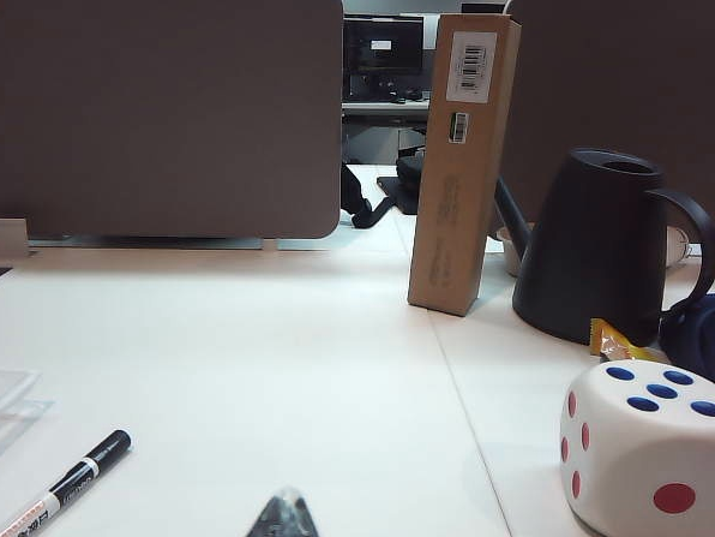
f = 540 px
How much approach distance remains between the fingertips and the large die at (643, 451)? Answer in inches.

5.6

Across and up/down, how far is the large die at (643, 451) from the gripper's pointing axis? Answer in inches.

right 6.5 / down 5.6

